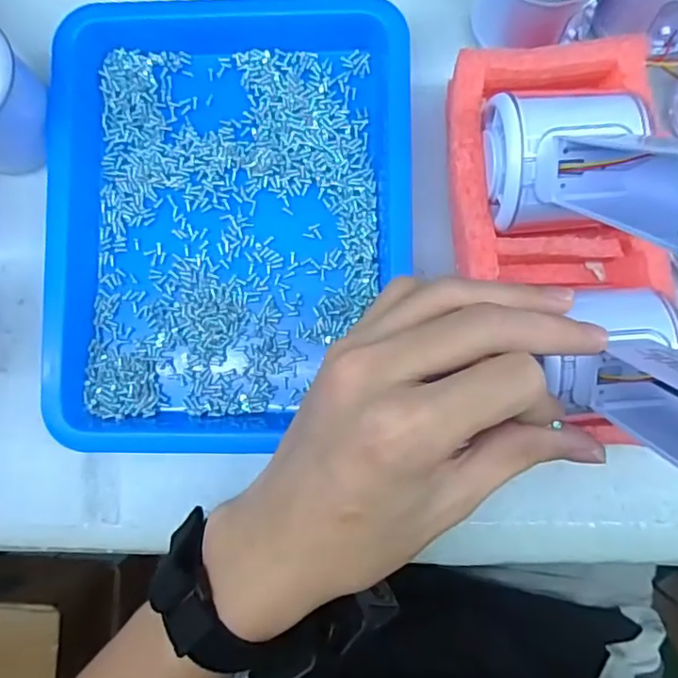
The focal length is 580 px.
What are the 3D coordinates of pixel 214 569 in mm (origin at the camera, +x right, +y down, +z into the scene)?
(-49, 90, 228)

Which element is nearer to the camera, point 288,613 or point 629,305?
point 288,613

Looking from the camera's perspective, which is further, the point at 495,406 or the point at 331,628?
the point at 331,628

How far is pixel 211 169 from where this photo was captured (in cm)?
29.9

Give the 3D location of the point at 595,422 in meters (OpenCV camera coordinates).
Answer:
(0.097, 0.031, 0.225)

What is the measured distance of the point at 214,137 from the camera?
30.0 centimetres

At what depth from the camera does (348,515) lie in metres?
0.193

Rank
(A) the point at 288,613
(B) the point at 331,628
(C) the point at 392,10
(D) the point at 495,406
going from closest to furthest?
(D) the point at 495,406 < (A) the point at 288,613 < (B) the point at 331,628 < (C) the point at 392,10

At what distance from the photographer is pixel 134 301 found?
0.298m

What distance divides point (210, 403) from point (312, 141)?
0.144 metres

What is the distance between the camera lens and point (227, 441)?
0.964 feet

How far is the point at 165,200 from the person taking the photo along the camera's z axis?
0.300 meters

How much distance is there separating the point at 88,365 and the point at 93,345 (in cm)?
1.1

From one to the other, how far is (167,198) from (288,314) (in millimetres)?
88

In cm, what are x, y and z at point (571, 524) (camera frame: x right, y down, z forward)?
(11.3, 9.1, 29.1)

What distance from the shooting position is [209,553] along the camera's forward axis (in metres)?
0.232

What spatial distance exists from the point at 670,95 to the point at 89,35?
0.292 meters

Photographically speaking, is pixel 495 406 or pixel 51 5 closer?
pixel 495 406

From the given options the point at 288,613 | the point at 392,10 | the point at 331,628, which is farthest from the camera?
the point at 392,10

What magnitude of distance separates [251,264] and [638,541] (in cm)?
23.3

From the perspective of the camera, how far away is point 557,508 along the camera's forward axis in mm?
291

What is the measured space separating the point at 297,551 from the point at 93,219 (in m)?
0.196

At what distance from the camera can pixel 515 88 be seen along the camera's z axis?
0.873ft
